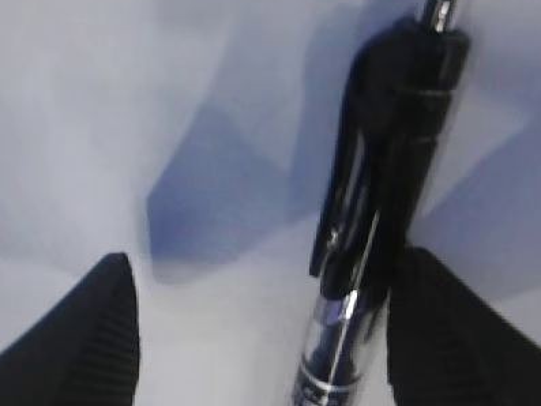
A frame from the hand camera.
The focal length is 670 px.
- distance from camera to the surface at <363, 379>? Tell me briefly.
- It's about 13.8 centimetres away.
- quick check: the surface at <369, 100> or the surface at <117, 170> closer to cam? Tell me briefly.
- I'd say the surface at <369, 100>.
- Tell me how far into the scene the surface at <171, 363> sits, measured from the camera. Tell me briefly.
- Roughly 14.5 centimetres from the viewpoint.
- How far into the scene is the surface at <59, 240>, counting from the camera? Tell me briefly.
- 13.3 centimetres from the camera.
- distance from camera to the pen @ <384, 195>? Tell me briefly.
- Maybe 10.7 centimetres.
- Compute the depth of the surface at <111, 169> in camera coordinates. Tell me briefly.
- 12.3 centimetres or so.
